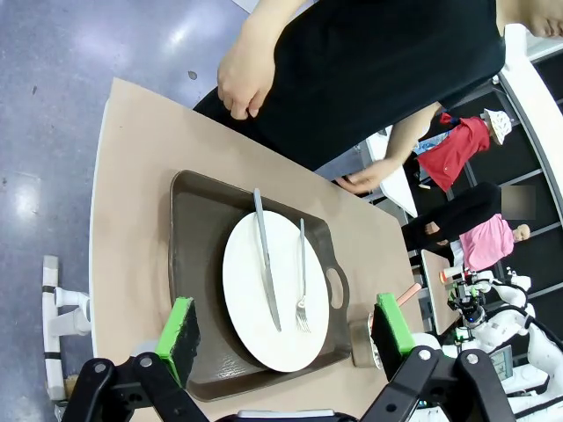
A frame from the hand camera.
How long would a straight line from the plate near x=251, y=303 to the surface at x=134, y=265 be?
Approximately 17.3 cm.
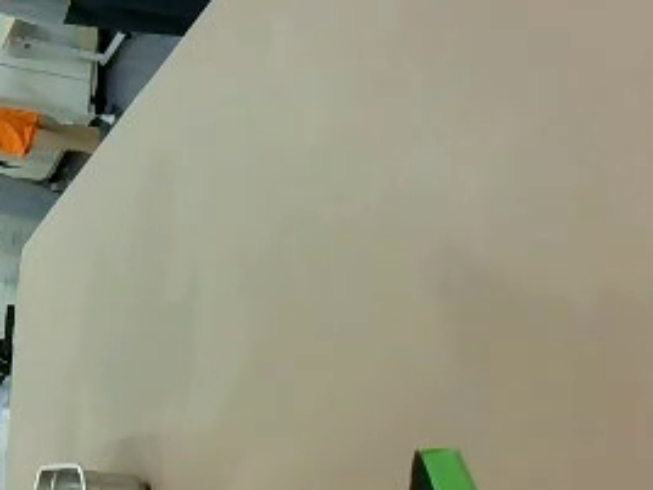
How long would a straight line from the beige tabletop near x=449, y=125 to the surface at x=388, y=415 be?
Approximately 13.2 cm.
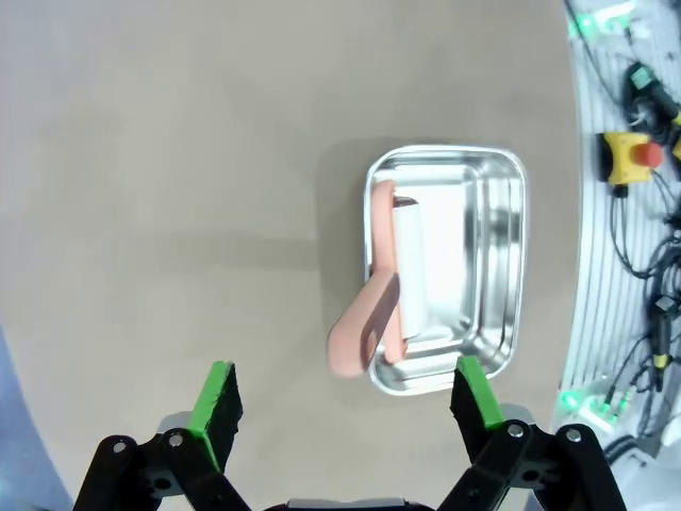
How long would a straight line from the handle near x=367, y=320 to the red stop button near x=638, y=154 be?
Approximately 52.5 cm.
